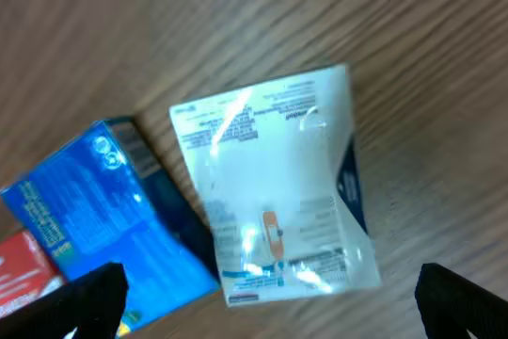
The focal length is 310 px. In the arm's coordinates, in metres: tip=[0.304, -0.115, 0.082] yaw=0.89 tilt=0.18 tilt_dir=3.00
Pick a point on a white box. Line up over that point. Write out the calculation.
White box: at (279, 179)
Going straight down, the gripper lands at: (277, 212)
Gap right in the picture: about 0.000 m
Gap up in the picture: about 0.016 m
Picture right, in the arm's axes = (cos(yaw), sin(yaw)) = (cos(0.89), sin(0.89)) = (0.629, 0.777)
Picture up, in the arm's axes = (-sin(yaw), cos(yaw)) = (-0.777, 0.629)
Move = gap right * picture right + gap up * picture up = 0.000 * (0.629, 0.777) + 0.016 * (-0.777, 0.629) = (-0.012, 0.010) m
Goal = tip + move = (0.304, -0.115) + (-0.012, 0.010) = (0.292, -0.105) m
Distance to move = sqrt((-0.012)^2 + 0.010^2) = 0.016 m
Lined up before the move (within 0.02 m)? 0.016 < 0.02, so yes
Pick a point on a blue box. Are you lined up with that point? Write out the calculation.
Blue box: at (102, 217)
Going straight down, the gripper lands at: (277, 212)
Gap right in the picture: about -0.097 m
Gap up in the picture: about -0.013 m
Picture right, in the arm's axes = (cos(yaw), sin(yaw)) = (cos(0.89), sin(0.89)) = (0.629, 0.777)
Picture up, in the arm's axes = (-sin(yaw), cos(yaw)) = (-0.777, 0.629)
Move = gap right * picture right + gap up * picture up = -0.097 * (0.629, 0.777) + (-0.013) * (-0.777, 0.629) = (-0.051, -0.084) m
Goal = tip + move = (0.304, -0.115) + (-0.051, -0.084) = (0.253, -0.199) m
Distance to move = sqrt((-0.051)^2 + (-0.084)^2) = 0.098 m
Lined up (within 0.02 m)? 0.098 >= 0.02, so no
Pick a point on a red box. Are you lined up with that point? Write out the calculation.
Red box: at (7, 274)
Going straight down, the gripper lands at: (277, 212)
Gap right in the picture: about -0.170 m
Gap up in the picture: about -0.058 m
Picture right, in the arm's axes = (cos(yaw), sin(yaw)) = (cos(0.89), sin(0.89)) = (0.629, 0.777)
Picture up, in the arm's axes = (-sin(yaw), cos(yaw)) = (-0.777, 0.629)
Move = gap right * picture right + gap up * picture up = -0.170 * (0.629, 0.777) + (-0.058) * (-0.777, 0.629) = (-0.062, -0.169) m
Goal = tip + move = (0.304, -0.115) + (-0.062, -0.169) = (0.242, -0.284) m
Distance to move = sqrt((-0.062)^2 + (-0.169)^2) = 0.180 m
Lined up (within 0.02 m)? 0.180 >= 0.02, so no
